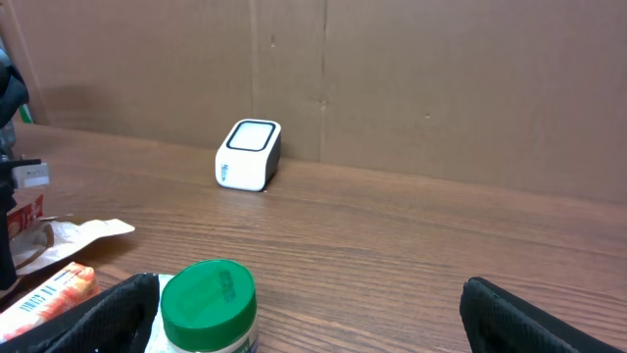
Please work out how wide the small white rounded-square scanner is. 0.11 meters
Which one is closer to the lens, the green-lidded round jar or the small white rounded-square scanner, in this image? The green-lidded round jar
